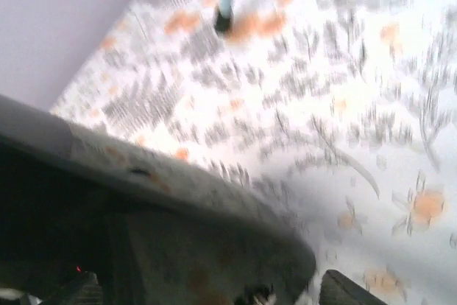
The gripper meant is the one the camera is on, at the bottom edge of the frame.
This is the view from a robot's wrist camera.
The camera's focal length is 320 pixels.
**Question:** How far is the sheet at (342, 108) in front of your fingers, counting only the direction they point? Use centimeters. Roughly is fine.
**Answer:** 16 cm in the pointing direction.

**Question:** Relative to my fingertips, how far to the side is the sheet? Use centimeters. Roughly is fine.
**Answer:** 9 cm to the right, approximately.

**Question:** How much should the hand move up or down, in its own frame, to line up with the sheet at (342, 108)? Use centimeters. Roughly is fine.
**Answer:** Move 2 cm up.

